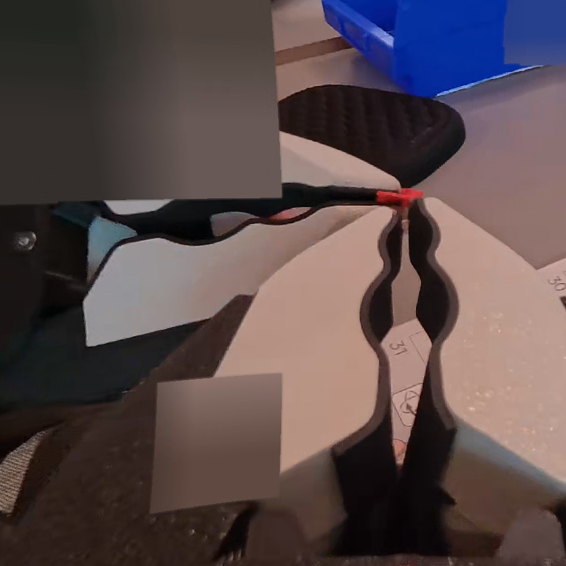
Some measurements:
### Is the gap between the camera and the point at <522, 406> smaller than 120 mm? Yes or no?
Yes

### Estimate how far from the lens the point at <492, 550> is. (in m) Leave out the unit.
0.155

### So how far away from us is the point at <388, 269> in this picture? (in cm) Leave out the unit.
9.9

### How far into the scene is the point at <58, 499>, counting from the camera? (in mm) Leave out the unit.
72

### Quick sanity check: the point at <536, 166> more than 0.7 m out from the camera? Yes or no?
No

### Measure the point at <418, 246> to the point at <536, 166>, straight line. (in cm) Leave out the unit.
24.4

